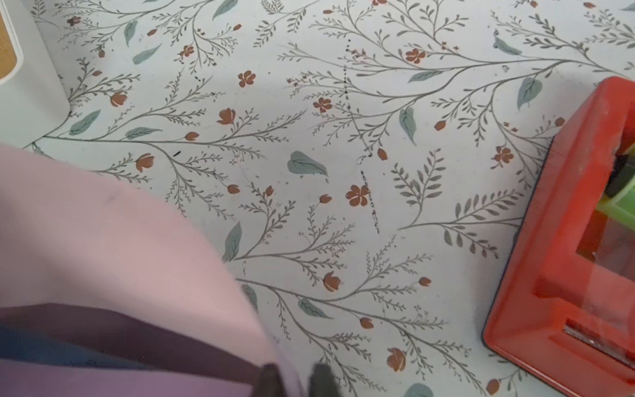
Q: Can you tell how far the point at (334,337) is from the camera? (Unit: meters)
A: Approximately 0.241 metres.
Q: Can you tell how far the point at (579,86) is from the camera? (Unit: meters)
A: Approximately 0.303 metres.
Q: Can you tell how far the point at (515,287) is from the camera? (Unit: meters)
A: Approximately 0.219 metres.
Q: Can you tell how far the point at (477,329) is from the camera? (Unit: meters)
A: Approximately 0.238 metres.
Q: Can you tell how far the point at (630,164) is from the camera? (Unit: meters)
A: Approximately 0.197 metres.
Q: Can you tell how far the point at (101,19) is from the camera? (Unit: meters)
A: Approximately 0.374 metres.
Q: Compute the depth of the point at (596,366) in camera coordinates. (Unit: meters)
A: Approximately 0.179 metres.
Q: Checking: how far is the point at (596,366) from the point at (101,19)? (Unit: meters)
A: Approximately 0.467 metres.
